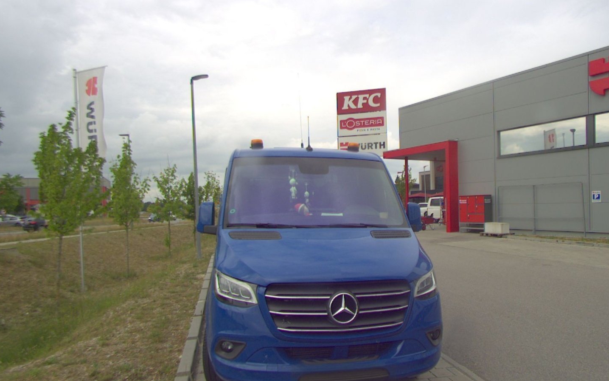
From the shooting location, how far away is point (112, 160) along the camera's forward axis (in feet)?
64.0

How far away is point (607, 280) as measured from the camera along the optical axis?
24.0 ft

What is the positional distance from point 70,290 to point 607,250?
17.4 meters

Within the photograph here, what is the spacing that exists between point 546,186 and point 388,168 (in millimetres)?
14743

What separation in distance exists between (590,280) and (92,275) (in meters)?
18.0

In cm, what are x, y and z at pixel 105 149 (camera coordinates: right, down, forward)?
(-710, -140, 1563)

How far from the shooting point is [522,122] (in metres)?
17.4

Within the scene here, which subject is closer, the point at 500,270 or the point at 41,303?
the point at 500,270

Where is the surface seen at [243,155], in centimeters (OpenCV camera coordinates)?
(-62, -35, 447)

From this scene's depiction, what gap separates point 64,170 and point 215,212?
10.9 metres

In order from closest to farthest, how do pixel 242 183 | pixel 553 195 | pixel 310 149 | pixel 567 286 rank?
pixel 310 149 → pixel 242 183 → pixel 567 286 → pixel 553 195

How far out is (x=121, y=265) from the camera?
878 inches

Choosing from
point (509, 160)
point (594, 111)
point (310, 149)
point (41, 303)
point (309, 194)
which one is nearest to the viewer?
point (309, 194)

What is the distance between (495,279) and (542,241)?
24.2 ft

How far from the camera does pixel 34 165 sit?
499 inches

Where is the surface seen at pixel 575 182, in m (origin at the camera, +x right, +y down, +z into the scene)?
(10.35, -0.31, 15.51)

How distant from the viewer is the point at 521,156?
1738 centimetres

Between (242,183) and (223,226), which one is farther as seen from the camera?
(242,183)

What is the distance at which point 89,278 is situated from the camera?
1773cm

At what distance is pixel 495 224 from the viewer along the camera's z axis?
669 inches

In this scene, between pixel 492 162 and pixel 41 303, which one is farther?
pixel 492 162

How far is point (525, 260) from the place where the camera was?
10.1 metres

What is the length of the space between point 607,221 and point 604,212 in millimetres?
353
